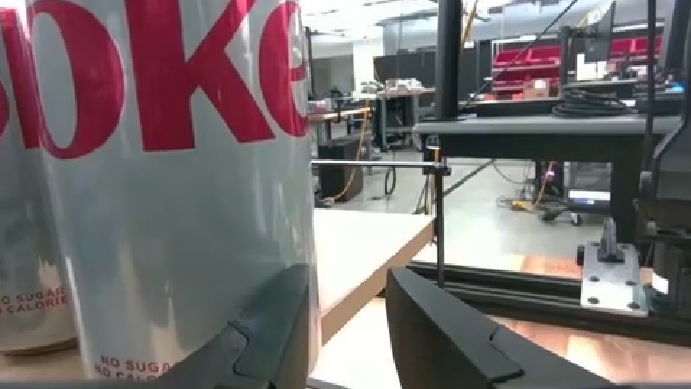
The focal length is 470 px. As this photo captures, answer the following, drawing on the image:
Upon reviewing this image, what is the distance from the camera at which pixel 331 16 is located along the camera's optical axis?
4.702 metres

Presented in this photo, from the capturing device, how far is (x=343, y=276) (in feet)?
0.674

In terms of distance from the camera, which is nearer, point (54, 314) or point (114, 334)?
point (114, 334)

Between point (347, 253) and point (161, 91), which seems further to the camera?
point (347, 253)

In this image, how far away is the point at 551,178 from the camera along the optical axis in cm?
380.4

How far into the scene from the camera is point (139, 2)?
0.087 meters

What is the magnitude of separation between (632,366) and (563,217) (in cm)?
337.7

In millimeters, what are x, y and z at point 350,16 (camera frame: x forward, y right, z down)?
(4672, 40, -1757)

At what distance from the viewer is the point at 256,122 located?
0.099m

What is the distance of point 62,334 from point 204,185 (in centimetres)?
9.4

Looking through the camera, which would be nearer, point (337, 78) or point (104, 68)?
point (104, 68)

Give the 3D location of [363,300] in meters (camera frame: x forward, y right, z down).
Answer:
(0.201, 0.007, 0.045)

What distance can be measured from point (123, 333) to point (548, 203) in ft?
13.057

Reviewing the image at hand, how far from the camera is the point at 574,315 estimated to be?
0.438m

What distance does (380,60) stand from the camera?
475.2cm

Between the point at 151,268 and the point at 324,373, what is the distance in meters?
0.312

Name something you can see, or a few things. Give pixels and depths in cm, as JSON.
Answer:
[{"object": "Diet Coke can", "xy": [174, 156], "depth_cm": 9.4}]

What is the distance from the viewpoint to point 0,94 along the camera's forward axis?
127mm
